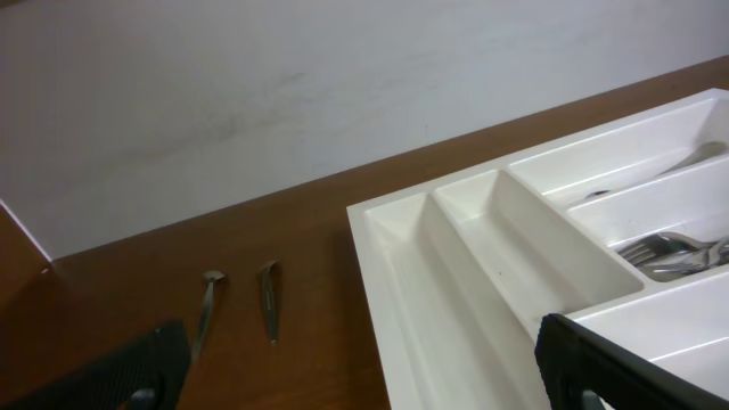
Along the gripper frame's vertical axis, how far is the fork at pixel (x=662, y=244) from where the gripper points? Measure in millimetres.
down by 86 mm
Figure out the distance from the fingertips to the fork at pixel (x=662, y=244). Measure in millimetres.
about 314 mm
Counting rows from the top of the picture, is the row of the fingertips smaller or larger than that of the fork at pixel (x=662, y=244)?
larger
